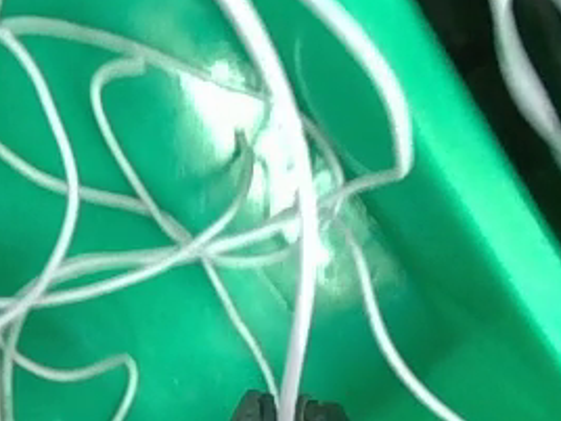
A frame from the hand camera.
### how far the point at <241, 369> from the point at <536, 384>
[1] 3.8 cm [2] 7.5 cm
2

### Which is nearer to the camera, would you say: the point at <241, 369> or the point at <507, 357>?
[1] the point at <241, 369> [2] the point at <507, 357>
2

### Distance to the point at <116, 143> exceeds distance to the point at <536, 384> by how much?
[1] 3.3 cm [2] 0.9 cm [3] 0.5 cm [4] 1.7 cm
1

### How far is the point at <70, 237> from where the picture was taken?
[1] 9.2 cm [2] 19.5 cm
2

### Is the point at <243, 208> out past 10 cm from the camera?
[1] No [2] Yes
2

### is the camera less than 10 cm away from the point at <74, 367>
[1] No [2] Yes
1

